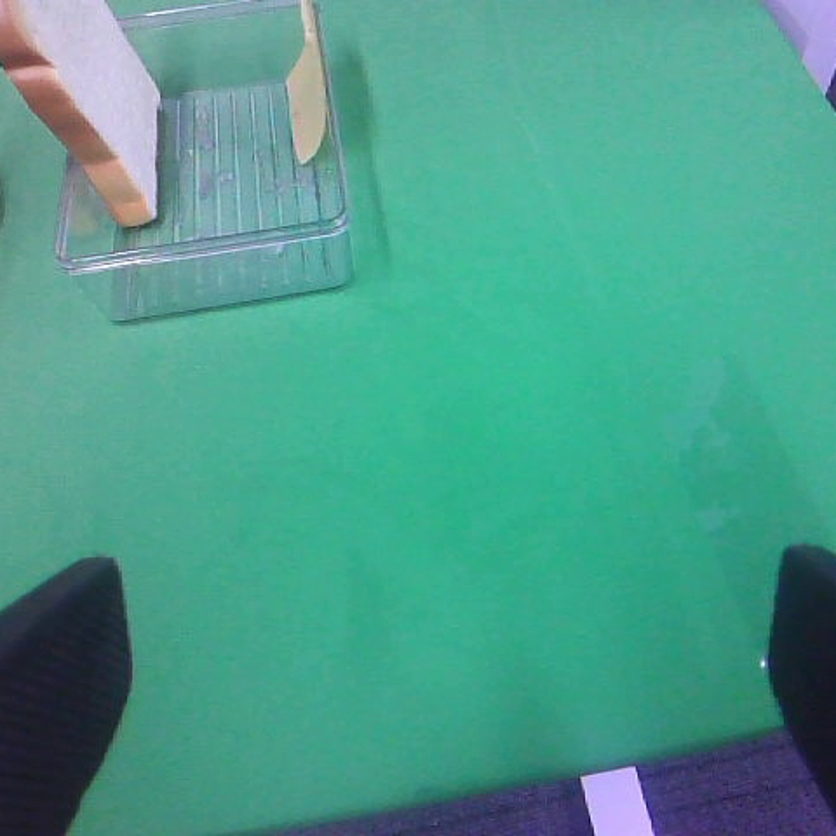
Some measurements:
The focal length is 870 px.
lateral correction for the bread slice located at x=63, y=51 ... left
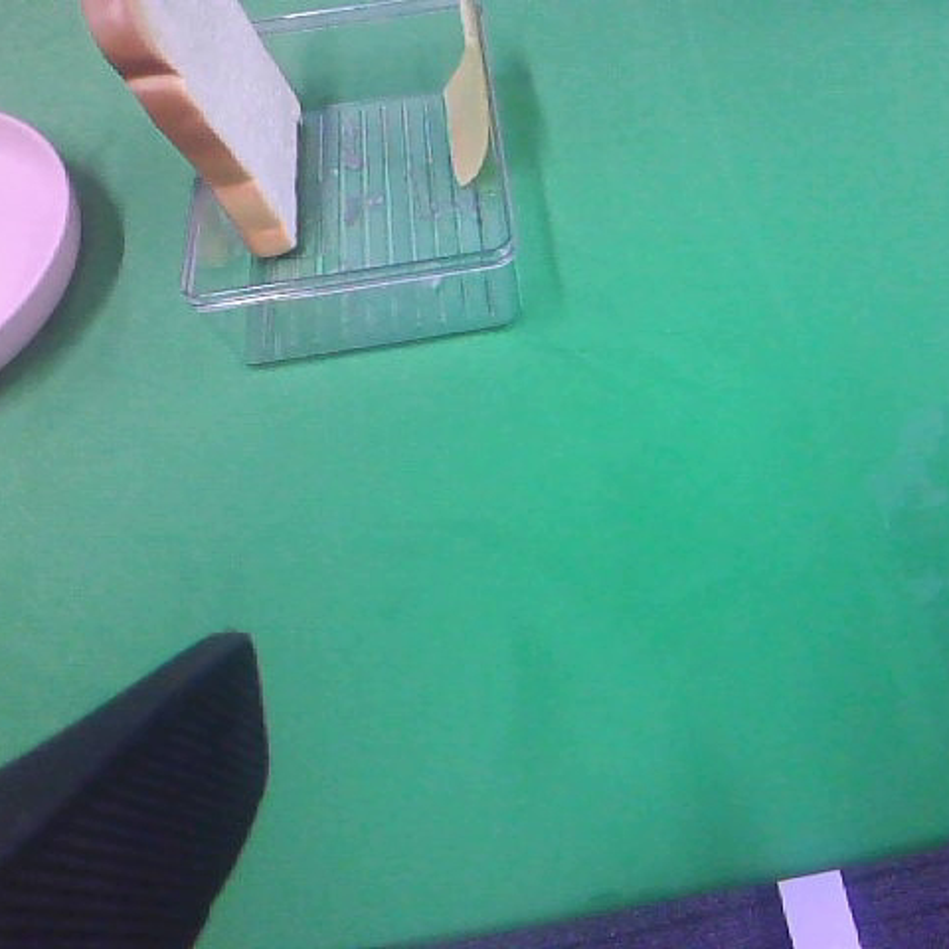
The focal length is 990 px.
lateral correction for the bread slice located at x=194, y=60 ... left
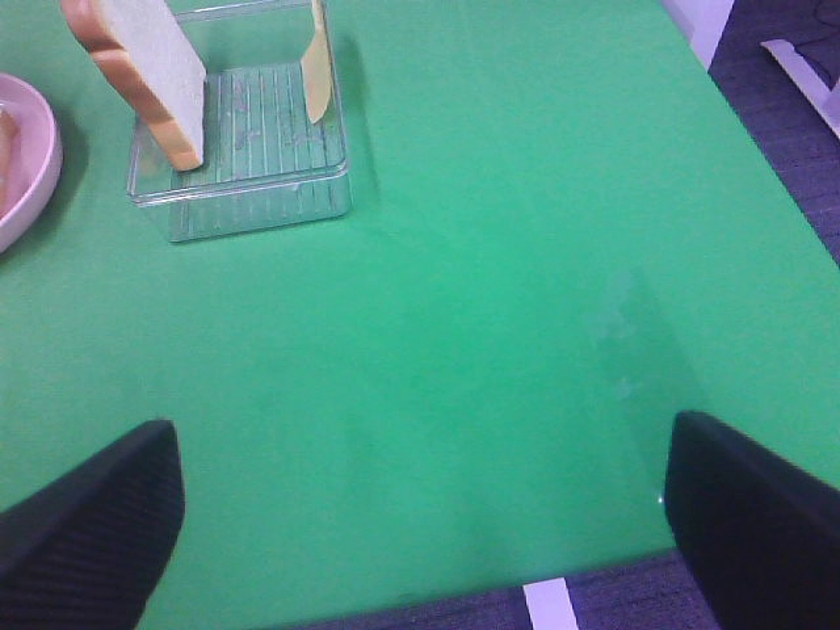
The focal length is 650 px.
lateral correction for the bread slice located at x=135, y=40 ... left
